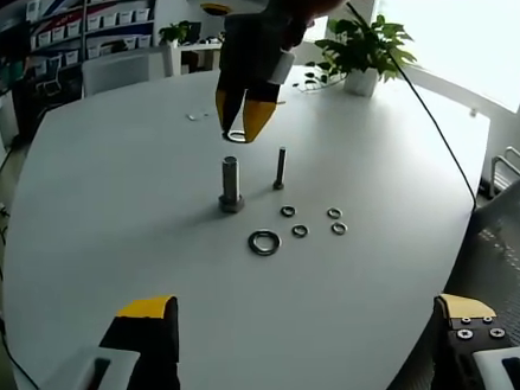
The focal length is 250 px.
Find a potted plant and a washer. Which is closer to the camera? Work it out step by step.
Potted plant: at (359, 55), depth ≈ 85.2 cm
Washer: at (256, 234), depth ≈ 27.9 cm
Depths: 27.9 < 85.2
Closer to the camera: washer
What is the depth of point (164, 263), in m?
0.224
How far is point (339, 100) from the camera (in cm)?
85.0
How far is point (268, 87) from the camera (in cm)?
21.7
